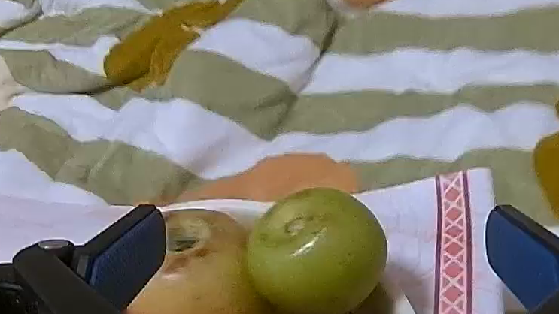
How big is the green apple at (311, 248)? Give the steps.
True size ~ 4.9 cm
Endpoints: (270, 207), (363, 300)
Size in the image = sqrt((363 - 270)**2 + (300 - 207)**2) = 132 px
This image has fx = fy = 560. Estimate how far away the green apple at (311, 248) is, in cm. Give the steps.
Distance from the camera = focal length * true size / size in the image = 560 * 4.9 / 132 = 20.8 cm
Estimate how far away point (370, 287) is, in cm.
20.0
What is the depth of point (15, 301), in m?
0.080
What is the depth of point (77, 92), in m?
0.693
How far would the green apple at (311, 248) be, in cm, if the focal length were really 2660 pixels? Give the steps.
Distance from the camera = focal length * true size / size in the image = 2660 * 4.9 / 132 = 98.7 cm
